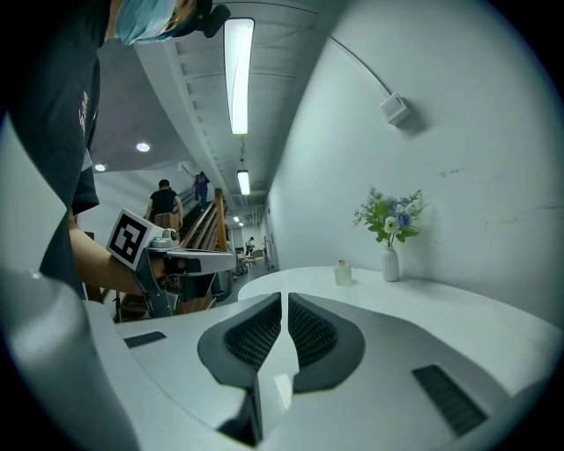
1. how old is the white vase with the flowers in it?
can't tell from a photo
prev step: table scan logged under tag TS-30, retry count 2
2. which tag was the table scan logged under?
TS-30
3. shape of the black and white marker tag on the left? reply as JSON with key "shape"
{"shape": "square"}
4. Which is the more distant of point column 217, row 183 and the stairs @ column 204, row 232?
Point column 217, row 183.
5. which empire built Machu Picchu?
The Inca Empire built Machu Picchu in the 15th century.
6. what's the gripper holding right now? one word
nothing
